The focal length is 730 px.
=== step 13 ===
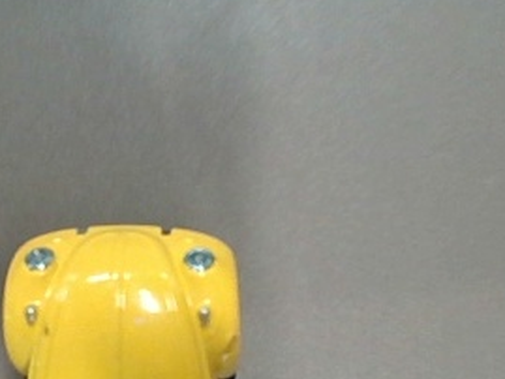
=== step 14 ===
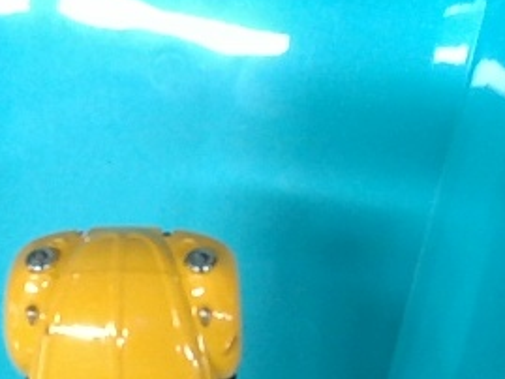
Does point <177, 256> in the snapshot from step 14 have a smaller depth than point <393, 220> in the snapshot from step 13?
Yes.

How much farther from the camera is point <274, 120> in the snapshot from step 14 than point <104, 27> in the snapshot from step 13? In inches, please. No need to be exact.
4

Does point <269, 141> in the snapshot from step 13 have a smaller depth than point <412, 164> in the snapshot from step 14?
Yes.

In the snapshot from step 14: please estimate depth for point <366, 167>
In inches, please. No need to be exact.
11

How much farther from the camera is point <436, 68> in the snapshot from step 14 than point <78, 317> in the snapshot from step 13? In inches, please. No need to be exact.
6

